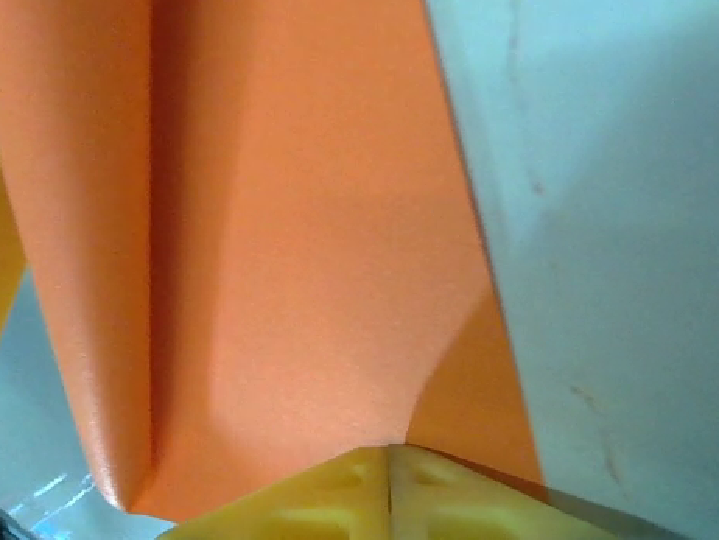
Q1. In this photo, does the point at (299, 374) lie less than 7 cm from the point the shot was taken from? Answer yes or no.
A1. no

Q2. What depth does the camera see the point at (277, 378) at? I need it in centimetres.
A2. It's about 10.3 cm away.

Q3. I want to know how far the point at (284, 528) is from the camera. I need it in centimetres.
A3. Its depth is about 7.3 cm.

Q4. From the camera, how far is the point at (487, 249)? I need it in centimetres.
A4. Somewhere near 6.7 cm.

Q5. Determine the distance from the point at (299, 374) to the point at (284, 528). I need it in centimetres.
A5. Around 3.0 cm.

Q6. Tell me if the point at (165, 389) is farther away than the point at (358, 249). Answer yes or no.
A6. yes

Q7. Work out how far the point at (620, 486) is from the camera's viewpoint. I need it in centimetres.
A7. The point at (620, 486) sits about 7.0 cm away.

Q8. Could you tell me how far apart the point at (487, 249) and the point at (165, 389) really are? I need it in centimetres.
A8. Around 8.7 cm.

